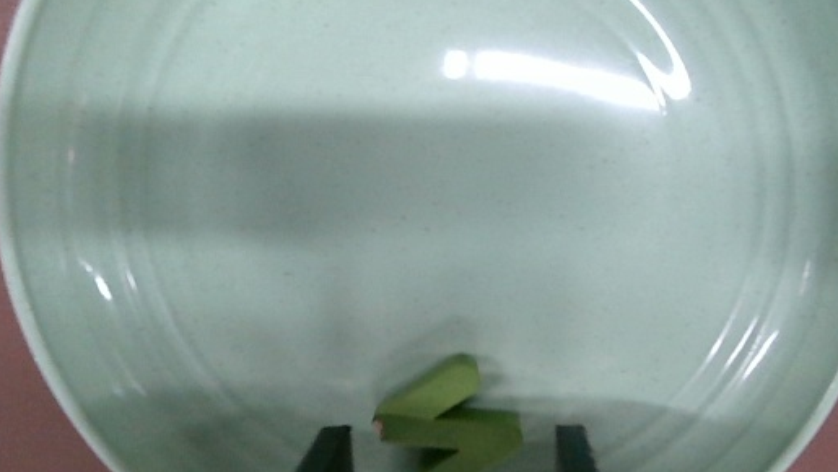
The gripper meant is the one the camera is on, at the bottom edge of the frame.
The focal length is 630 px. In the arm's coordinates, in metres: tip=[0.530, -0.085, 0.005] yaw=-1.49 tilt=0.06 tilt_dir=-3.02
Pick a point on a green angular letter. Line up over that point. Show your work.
Green angular letter: pixel (451, 425)
Going straight down, the gripper lands at: (452, 456)
Offset right in the picture ~ 0.001 m
Offset up in the picture ~ 0.009 m
Picture right, in the arm's axes = (cos(yaw), sin(yaw)) = (cos(-1.49), sin(-1.49)) = (0.081, -0.997)
Picture up, in the arm's axes = (-sin(yaw), cos(yaw)) = (0.997, 0.081)
Move = offset right * picture right + offset up * picture up = 0.001 * (0.081, -0.997) + 0.009 * (0.997, 0.081) = (0.009, 0.000) m
Target = tip + move = (0.530, -0.085) + (0.009, 0.000) = (0.539, -0.085) m
Distance to move = sqrt(0.009**2 + 0.000**2) = 0.009 m
Lined up before the move (within 0.02 m)? 0.009 < 0.02, so yes
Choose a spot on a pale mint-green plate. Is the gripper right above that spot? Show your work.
Pale mint-green plate: pixel (458, 160)
Going straight down, the gripper lands at: (452, 456)
Offset right in the picture ~ 0.003 m
Offset up in the picture ~ 0.076 m
Picture right, in the arm's axes = (cos(yaw), sin(yaw)) = (cos(-1.49), sin(-1.49)) = (0.081, -0.997)
Picture up, in the arm's axes = (-sin(yaw), cos(yaw)) = (0.997, 0.081)
Move = offset right * picture right + offset up * picture up = 0.003 * (0.081, -0.997) + 0.076 * (0.997, 0.081) = (0.076, 0.003) m
Target = tip + move = (0.530, -0.085) + (0.076, 0.003) = (0.606, -0.082) m
Distance to move = sqrt(0.076**2 + 0.003**2) = 0.076 m
Lined up (within 0.02 m)? 0.076 >= 0.02, so no
